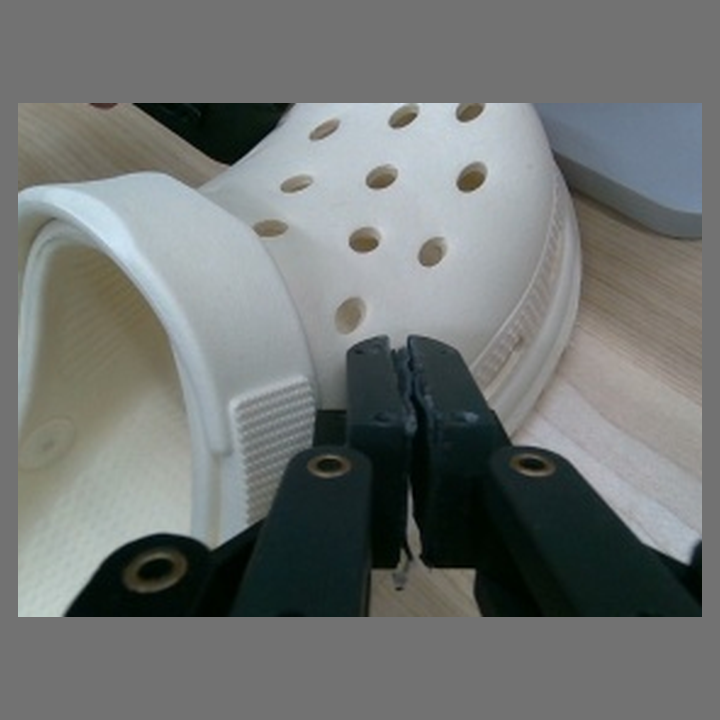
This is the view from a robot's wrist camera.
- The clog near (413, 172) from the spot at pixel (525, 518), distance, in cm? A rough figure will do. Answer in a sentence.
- The distance separating the clog near (413, 172) and the spot at pixel (525, 518) is roughly 9 centimeters.
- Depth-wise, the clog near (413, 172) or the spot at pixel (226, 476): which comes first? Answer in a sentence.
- Of the clog near (413, 172) and the spot at pixel (226, 476), the camera is closer to the spot at pixel (226, 476).
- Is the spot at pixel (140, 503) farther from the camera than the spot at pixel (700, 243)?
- no
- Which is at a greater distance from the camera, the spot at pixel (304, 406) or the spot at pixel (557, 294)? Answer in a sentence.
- Of the spot at pixel (304, 406) and the spot at pixel (557, 294), the one with the larger depth is the spot at pixel (557, 294).
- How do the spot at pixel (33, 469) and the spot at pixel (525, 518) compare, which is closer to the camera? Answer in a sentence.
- The nearer to the camera, of the spot at pixel (33, 469) and the spot at pixel (525, 518), is the spot at pixel (525, 518).
